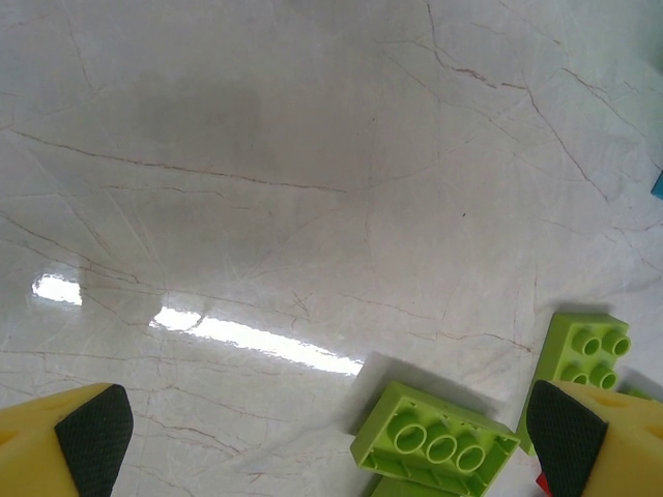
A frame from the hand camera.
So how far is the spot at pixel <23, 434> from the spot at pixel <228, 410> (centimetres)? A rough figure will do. About 8 cm
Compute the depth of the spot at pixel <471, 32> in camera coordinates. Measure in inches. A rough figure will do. About 5 in
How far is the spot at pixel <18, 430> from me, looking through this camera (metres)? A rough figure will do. About 0.07 m
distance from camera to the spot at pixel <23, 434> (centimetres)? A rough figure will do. About 7 cm
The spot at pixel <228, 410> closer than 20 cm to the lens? Yes
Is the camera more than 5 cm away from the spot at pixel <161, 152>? Yes
